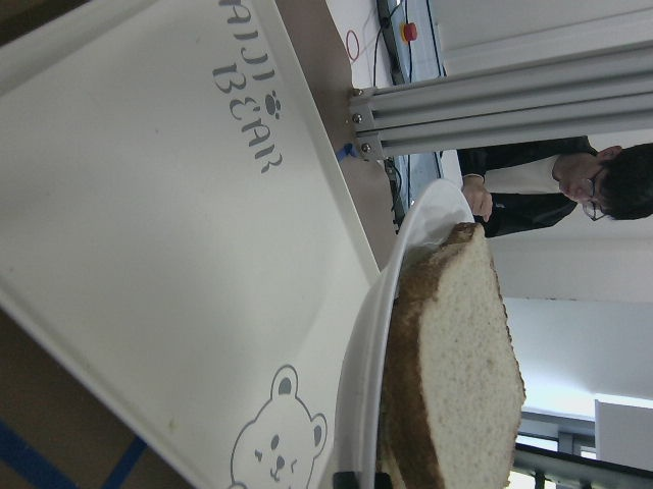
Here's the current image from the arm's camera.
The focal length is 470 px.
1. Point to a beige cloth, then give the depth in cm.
There isn't a beige cloth in this view.
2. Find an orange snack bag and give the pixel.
I can't see the orange snack bag here.
3. Is the tray at <185, 255> farther from the camera than the point at <41, 213>, or is it the other way around?
the tray at <185, 255>
4. What's the distance to the point at <403, 137> from the camera position in cm? A rough figure will do.
46 cm
